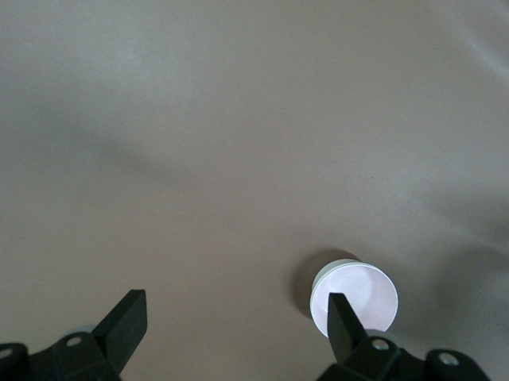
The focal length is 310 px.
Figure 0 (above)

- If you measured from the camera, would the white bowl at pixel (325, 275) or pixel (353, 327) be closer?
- pixel (353, 327)
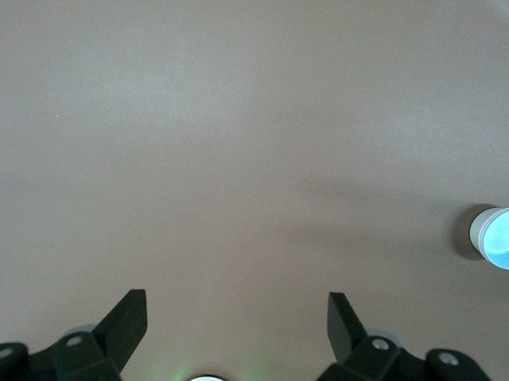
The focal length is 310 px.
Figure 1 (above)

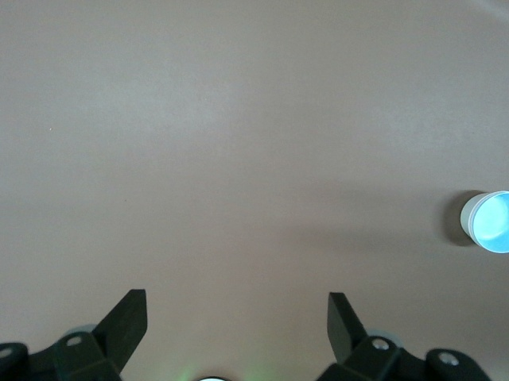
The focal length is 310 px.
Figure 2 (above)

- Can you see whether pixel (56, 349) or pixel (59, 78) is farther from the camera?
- pixel (59, 78)
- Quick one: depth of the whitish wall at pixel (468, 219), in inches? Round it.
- 24in
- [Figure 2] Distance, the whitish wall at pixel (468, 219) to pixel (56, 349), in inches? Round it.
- 27in
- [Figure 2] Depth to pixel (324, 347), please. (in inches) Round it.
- 27in
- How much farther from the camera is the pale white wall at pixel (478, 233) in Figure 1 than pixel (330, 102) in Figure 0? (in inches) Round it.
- 7in
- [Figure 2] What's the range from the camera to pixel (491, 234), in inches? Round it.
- 24in
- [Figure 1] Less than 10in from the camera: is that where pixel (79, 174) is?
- no
